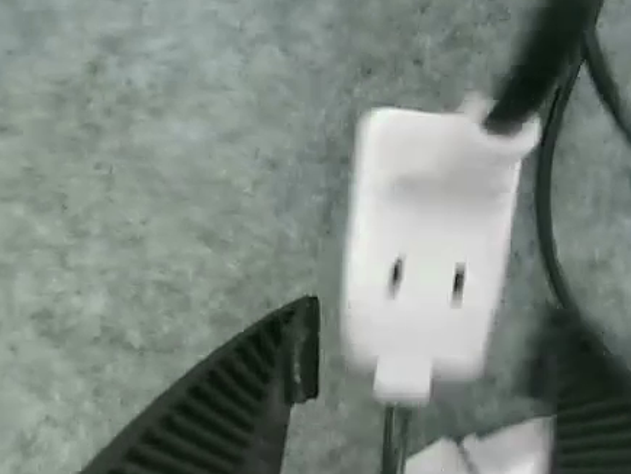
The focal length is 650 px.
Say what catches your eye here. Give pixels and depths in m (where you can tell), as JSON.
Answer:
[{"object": "white outlet block", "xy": [427, 252], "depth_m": 0.122}, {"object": "black cable", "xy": [563, 28]}]

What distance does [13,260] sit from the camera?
6.93 inches

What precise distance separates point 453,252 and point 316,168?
61 millimetres

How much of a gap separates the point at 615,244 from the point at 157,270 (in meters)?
0.122

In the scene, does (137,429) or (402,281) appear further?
(402,281)

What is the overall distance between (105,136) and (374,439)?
4.16 inches

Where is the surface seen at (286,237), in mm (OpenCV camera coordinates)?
(-8, 0, 173)

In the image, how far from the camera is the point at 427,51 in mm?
169

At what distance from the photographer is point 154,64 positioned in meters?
0.173

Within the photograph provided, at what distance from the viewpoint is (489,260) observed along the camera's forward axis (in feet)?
0.390

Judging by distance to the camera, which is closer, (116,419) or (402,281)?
(402,281)

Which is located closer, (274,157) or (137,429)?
(137,429)

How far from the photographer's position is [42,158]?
0.175 m

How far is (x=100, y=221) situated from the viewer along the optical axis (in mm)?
175

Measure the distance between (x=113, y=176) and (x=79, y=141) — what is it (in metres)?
0.012

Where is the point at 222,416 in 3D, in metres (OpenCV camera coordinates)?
(-0.013, 0.026, 0.098)

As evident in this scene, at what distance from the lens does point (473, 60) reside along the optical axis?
16.9 cm

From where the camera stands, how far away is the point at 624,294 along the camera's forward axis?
0.170 metres
